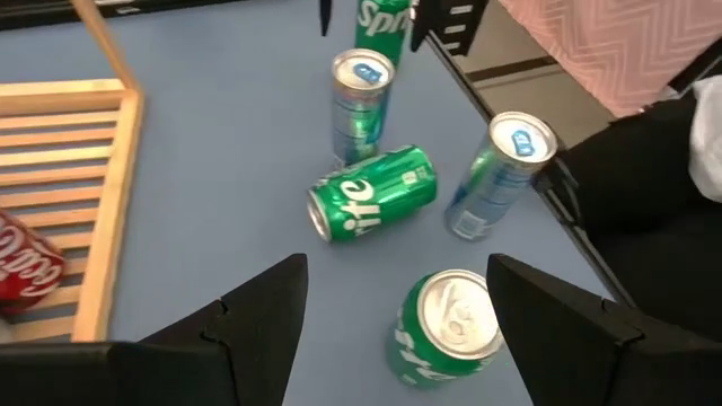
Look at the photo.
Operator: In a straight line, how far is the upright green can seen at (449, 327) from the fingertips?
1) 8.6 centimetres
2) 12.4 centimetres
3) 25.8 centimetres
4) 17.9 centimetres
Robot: 2)
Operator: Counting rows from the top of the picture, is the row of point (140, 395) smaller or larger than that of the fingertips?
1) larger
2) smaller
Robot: 1)
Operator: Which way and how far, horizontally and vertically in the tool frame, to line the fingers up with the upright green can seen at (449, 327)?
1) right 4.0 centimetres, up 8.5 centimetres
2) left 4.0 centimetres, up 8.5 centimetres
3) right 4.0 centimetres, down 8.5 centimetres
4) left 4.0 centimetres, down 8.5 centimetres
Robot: 3)
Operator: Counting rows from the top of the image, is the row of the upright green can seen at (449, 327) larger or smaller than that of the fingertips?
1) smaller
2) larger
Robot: 2)
